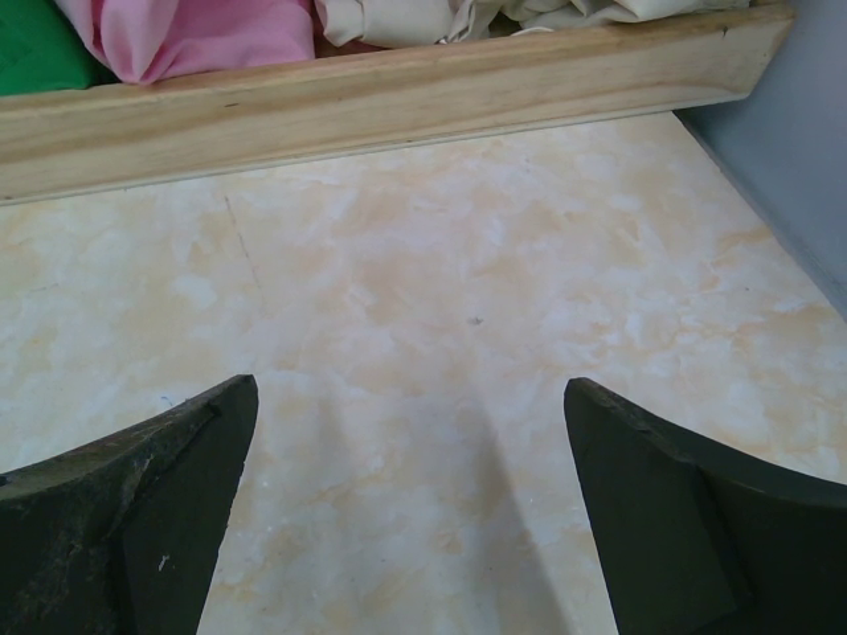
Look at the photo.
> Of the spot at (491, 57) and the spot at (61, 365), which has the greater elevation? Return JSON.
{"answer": "spot at (491, 57)"}
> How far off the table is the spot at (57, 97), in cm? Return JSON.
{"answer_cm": 5.2}
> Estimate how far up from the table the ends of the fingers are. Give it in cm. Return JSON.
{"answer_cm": 6.5}
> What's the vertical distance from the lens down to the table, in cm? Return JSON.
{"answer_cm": 20.2}
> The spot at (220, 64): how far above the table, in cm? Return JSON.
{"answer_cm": 5.4}
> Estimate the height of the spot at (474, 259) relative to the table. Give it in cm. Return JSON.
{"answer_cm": 0.0}
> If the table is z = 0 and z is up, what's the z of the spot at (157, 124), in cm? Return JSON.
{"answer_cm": 3.7}
